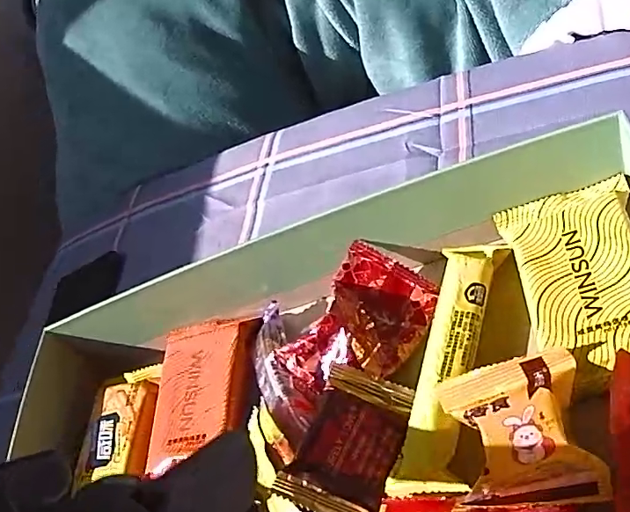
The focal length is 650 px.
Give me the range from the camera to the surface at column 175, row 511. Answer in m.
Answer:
0.099 meters
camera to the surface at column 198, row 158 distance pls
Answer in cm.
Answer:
57.9 centimeters
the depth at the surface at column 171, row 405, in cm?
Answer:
35.7 centimeters
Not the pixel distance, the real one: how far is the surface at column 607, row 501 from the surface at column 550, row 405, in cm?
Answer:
4.3 centimeters
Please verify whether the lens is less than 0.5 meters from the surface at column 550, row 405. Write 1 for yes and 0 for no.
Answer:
1
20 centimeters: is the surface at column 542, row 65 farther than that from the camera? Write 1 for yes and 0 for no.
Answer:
1
